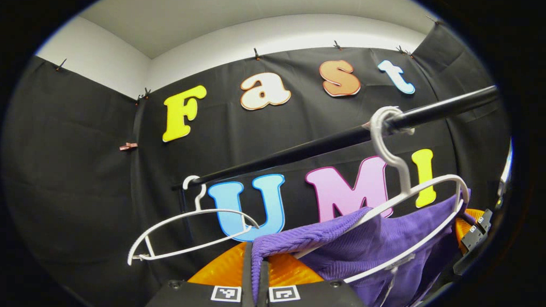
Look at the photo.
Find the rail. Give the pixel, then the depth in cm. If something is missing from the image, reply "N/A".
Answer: [341, 138], 16.5 cm
